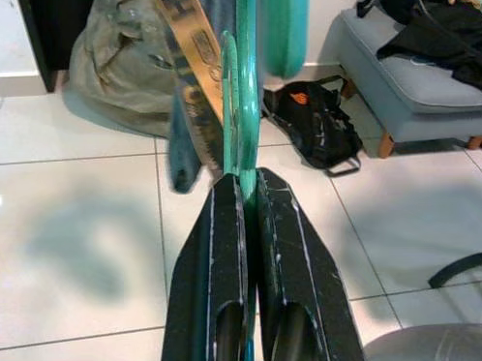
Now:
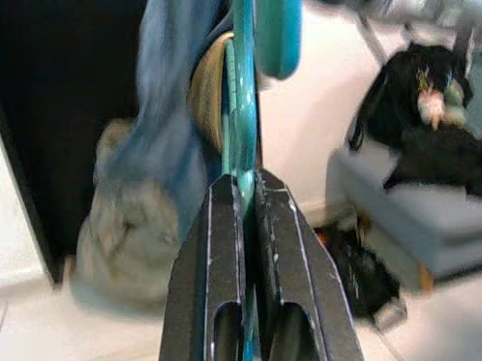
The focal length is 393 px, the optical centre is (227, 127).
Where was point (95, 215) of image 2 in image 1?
[91, 27]
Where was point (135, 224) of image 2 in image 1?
[130, 39]
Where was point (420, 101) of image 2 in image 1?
out of view
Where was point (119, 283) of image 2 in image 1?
[109, 94]
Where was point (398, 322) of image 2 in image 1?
[349, 172]
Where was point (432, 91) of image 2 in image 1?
out of view
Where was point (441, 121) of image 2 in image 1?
out of view
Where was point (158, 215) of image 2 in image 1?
[153, 36]
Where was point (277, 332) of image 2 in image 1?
on the gripper
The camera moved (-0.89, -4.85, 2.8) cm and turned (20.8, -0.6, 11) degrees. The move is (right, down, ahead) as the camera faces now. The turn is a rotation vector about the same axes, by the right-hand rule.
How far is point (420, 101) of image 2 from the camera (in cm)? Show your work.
Match in image 1: out of view, so can't triangulate
Estimated depth ≈ 122.9 cm
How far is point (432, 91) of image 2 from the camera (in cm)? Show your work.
Match in image 1: out of view, so can't triangulate
Estimated depth ≈ 123.4 cm
